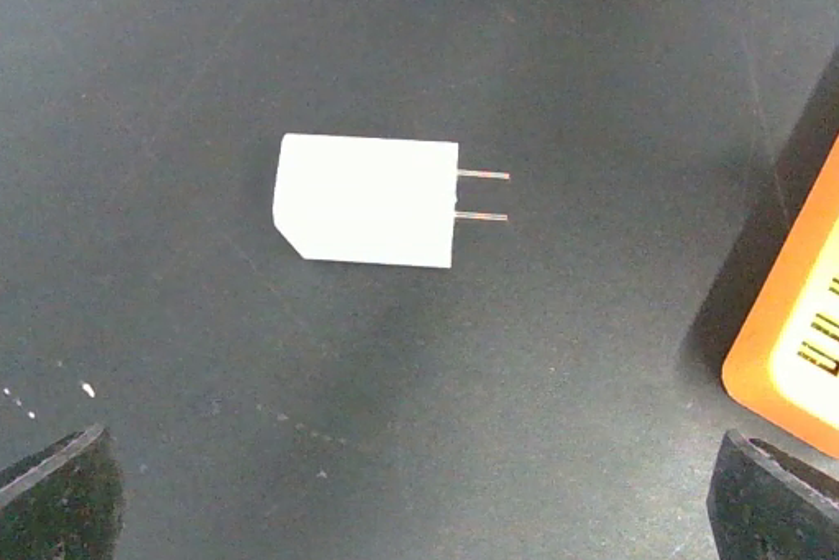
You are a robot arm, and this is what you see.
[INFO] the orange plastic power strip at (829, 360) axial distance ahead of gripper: 3 inches
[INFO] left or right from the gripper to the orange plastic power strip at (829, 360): Right
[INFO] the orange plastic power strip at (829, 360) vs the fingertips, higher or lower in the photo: Higher
